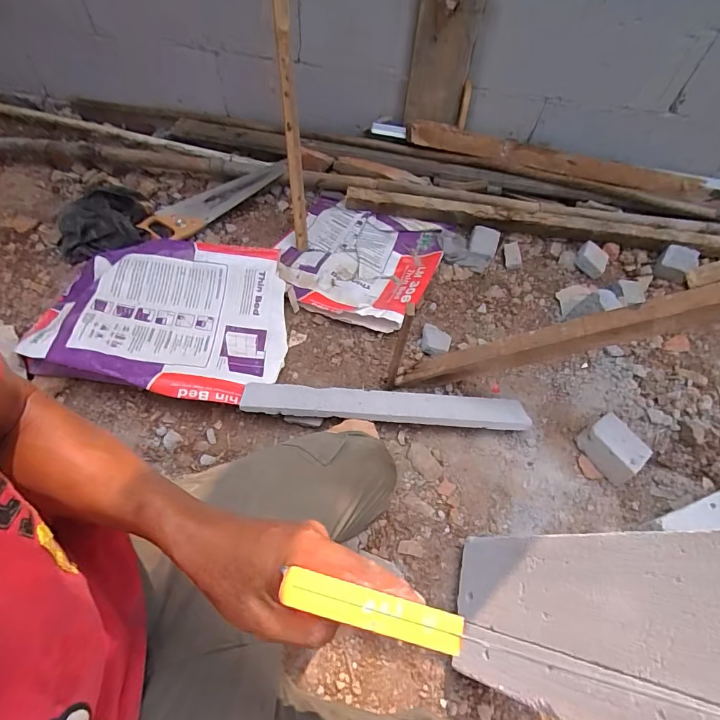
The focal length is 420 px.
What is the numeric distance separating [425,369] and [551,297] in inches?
18.38

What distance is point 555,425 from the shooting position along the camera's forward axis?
91.2 cm

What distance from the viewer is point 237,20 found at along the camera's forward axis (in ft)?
3.588

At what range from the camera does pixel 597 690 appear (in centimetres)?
43.3

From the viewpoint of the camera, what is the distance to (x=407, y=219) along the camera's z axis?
119.7 cm

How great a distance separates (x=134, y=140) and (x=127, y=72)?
0.199 m

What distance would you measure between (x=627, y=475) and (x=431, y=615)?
0.743m

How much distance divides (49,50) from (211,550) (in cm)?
164.3

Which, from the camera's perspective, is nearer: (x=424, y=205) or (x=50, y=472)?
(x=50, y=472)

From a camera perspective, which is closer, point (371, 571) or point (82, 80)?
point (371, 571)

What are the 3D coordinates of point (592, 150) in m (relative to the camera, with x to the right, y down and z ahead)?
(0.719, -0.647, 1.294)

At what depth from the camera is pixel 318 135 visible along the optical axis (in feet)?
4.260

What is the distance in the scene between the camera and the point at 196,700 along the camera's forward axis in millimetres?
385

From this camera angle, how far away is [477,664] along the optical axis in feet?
1.976

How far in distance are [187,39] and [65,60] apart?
401 millimetres

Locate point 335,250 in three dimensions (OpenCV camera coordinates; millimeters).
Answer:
(-65, -298, 1137)

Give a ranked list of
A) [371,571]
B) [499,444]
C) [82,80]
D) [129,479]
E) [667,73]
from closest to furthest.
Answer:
[371,571] < [129,479] < [499,444] < [667,73] < [82,80]

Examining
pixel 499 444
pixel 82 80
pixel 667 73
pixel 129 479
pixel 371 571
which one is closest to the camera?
pixel 371 571

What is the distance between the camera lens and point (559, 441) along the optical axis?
89.2cm

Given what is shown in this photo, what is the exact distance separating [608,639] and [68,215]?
130.9 cm

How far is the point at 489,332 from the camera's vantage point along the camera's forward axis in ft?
3.444

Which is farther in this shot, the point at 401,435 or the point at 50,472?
the point at 401,435

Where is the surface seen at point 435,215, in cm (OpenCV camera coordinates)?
(21.3, -40.7, 118.0)
